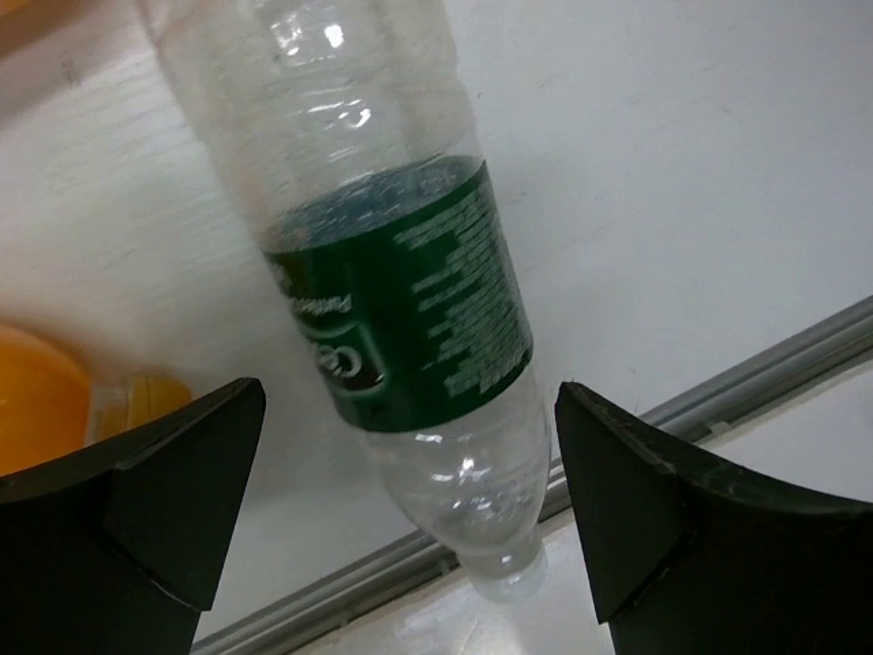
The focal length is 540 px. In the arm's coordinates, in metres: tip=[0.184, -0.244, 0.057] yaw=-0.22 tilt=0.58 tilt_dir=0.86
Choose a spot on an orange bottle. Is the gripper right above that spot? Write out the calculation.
Orange bottle: pixel (56, 410)
Spot straight below the gripper: (406, 392)
Gap right in the image: about -0.090 m
Gap up in the image: about 0.002 m
Image right, in the arm's axes = (cos(yaw), sin(yaw)) = (cos(-0.22), sin(-0.22)) = (0.976, -0.218)
Image up, in the arm's axes = (-sin(yaw), cos(yaw)) = (0.218, 0.976)
Move = gap right * image right + gap up * image up = -0.090 * (0.976, -0.218) + 0.002 * (0.218, 0.976) = (-0.087, 0.022) m
New position = tip + move = (0.184, -0.244) + (-0.087, 0.022) = (0.097, -0.222) m
Distance to move = sqrt((-0.087)^2 + 0.022^2) = 0.090 m
Lined up (within 0.02 m)? 0.090 >= 0.02, so no
